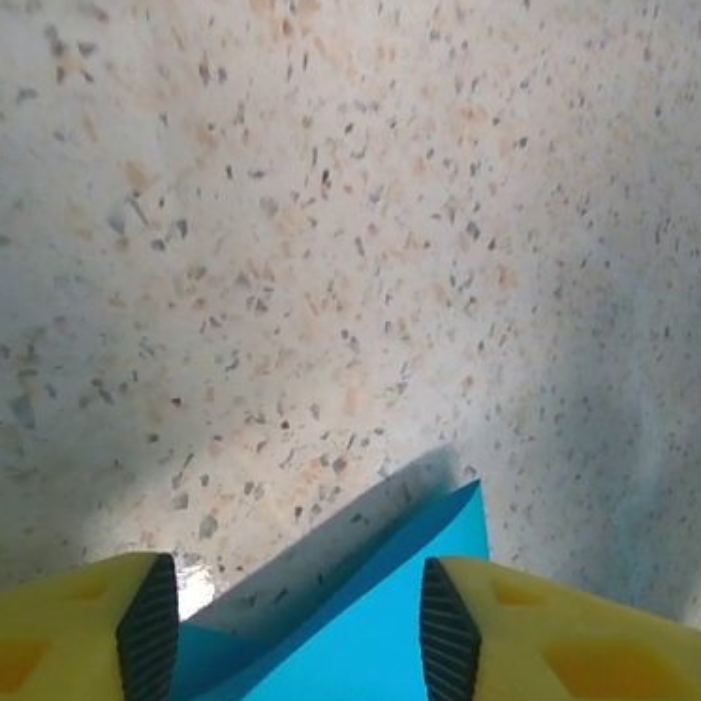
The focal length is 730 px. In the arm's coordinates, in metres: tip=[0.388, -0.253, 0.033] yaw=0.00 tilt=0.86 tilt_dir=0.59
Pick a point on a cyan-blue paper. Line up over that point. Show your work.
Cyan-blue paper: at (329, 698)
Going straight down, the gripper lands at: (192, 543)
Error right in the image ≈ 0.020 m
Error up in the image ≈ -0.028 m
Image right, in the arm's axes = (cos(yaw), sin(yaw)) = (cos(0.00), sin(0.00)) = (1.000, 0.000)
Image up, in the arm's axes = (-sin(yaw), cos(yaw)) = (0.000, 1.000)
Move = error right · image right + error up · image up = 0.020 · (1.000, 0.000) + (-0.028) · (0.000, 1.000) = (0.020, -0.028) m
New position = tip + move = (0.388, -0.253) + (0.020, -0.028) = (0.408, -0.281) m
Length of the move = √(0.020² + (-0.028)²) = 0.034 m
Already lined up (within 0.02 m)? 0.034 ≥ 0.02, so no
